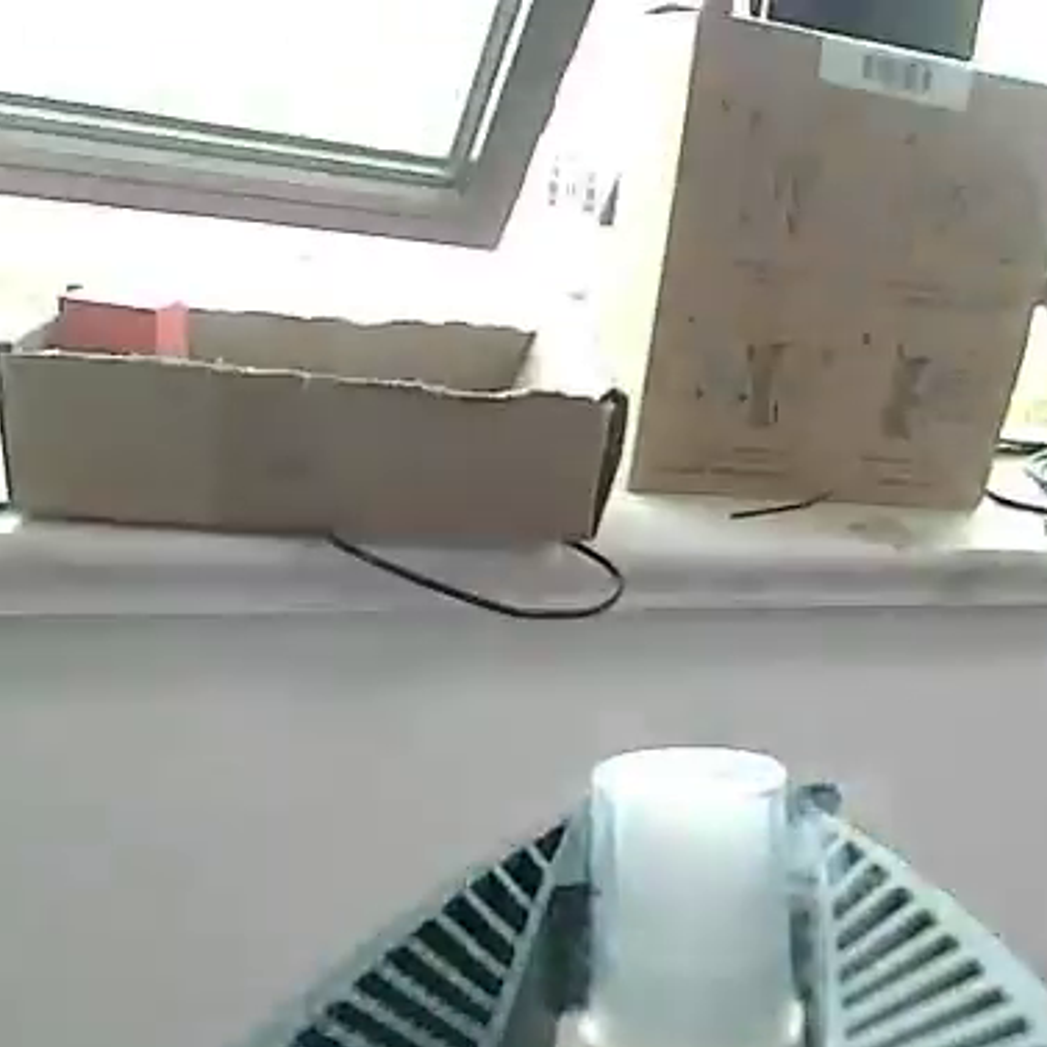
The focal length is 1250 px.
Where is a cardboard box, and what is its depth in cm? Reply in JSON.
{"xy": [840, 220], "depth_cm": 50.1}
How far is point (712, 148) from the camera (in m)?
0.47
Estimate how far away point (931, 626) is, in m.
0.56
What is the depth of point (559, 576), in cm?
43.0
